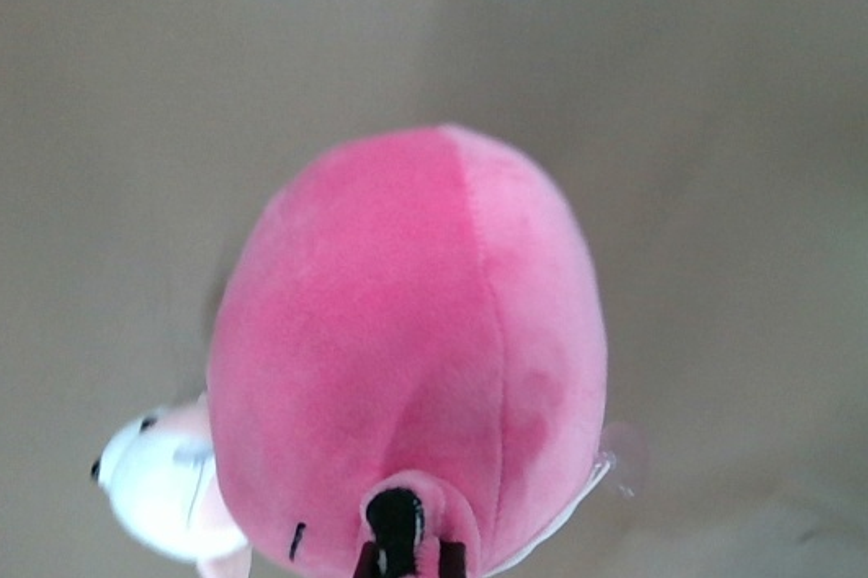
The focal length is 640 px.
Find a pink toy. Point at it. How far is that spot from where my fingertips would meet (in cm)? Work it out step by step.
Where the fingertips would meet: at (413, 575), depth ≈ 16.4 cm
Pink toy: at (409, 343), depth ≈ 16.5 cm
Forward = object depth - fingertip depth = 16.5 - 16.4 = 0.1 cm
Right of the fingertips ≈ -0.1 cm
Down from the fingertips ≈ -6.0 cm
Total distance = √(forward² + right² + down²) = √(0.1² + (-0.1)² + (-6.0)²) = 6.0 cm
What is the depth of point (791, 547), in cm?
66.3
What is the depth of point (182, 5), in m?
0.399
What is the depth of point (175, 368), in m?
0.515
